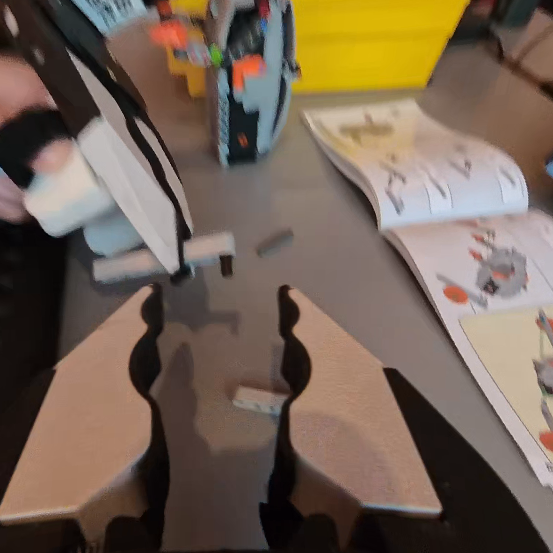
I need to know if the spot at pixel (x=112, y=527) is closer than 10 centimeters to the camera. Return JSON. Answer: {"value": true}
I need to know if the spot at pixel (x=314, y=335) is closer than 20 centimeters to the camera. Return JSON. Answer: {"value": true}
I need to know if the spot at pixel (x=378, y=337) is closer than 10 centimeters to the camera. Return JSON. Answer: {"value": false}
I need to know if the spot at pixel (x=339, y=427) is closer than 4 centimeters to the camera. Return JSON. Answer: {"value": false}
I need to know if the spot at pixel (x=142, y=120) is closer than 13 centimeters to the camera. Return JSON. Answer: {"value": false}
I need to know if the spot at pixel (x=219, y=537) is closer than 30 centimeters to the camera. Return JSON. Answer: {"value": true}
